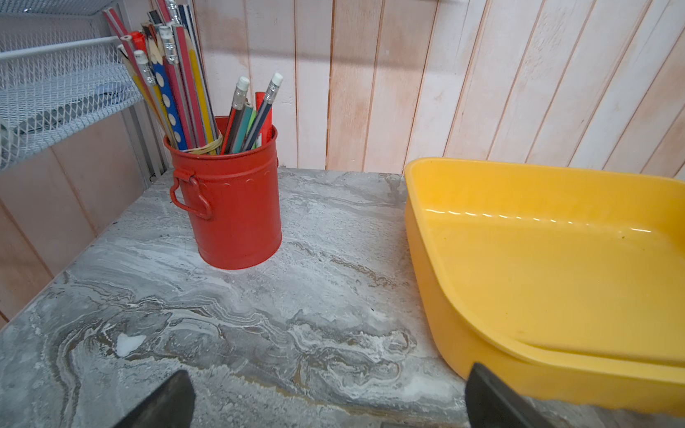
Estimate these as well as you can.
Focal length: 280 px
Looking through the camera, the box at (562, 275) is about 30cm away.
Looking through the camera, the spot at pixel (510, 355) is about 16cm away.
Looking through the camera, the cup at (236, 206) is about 23cm away.
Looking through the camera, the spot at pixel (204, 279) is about 25cm away.
